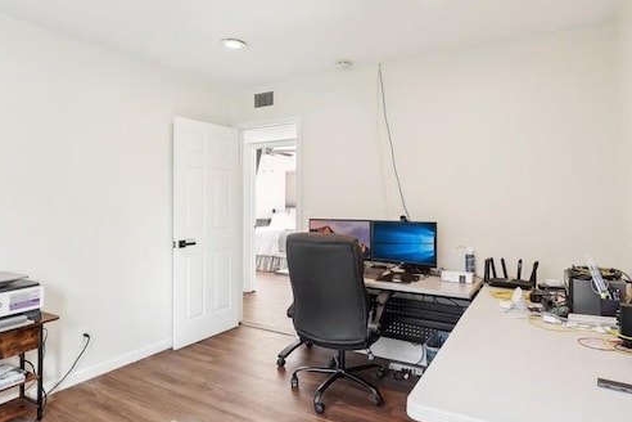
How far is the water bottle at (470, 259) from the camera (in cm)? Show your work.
Edge pixels: (470, 247), (470, 272)
Physical size ≈ 18.6 cm
Apparent size = 272 − 247 = 25 px
Focal length ≈ 390 px
Depth = focal length × physical size / apparent size = 390 × 18.6 / 25 = 290.2 cm
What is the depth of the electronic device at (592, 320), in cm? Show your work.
Edge pixels: (567, 318), (617, 323)
Physical size ≈ 22.4 cm
Apparent size = √((617 − 567)² + (323 − 318)²) = 50 px
Depth = focal length × physical size / apparent size = 390 × 22.4 / 50 = 174.7 cm
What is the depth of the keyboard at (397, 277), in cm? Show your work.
Edge pixels: (376, 276), (420, 276)
Physical size ≈ 31.8 cm
Apparent size = 420 − 376 = 44 px
Depth = focal length × physical size / apparent size = 390 × 31.8 / 44 = 281.9 cm
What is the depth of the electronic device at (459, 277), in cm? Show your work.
Edge pixels: (440, 275), (474, 278)
Physical size ≈ 23.8 cm
Apparent size = √((474 − 440)² + (278 − 275)²) = 34 px
Depth = focal length × physical size / apparent size = 390 × 23.8 / 34 = 273.0 cm
